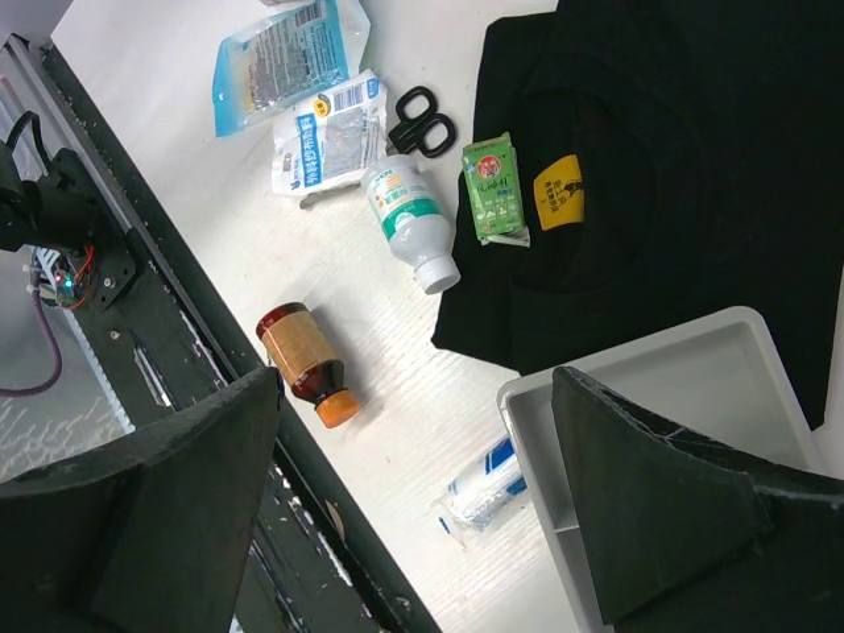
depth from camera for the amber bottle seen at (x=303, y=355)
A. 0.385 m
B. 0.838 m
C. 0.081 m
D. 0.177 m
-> A
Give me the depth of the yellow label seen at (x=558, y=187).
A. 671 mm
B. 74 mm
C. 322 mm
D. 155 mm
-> C
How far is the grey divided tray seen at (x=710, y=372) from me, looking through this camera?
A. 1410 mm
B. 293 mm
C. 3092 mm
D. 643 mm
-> B
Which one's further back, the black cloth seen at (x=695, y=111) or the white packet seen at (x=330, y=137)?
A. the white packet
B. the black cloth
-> A
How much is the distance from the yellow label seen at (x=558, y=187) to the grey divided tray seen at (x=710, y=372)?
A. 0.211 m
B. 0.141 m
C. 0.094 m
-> B
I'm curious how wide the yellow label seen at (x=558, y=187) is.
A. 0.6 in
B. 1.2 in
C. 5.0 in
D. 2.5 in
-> B
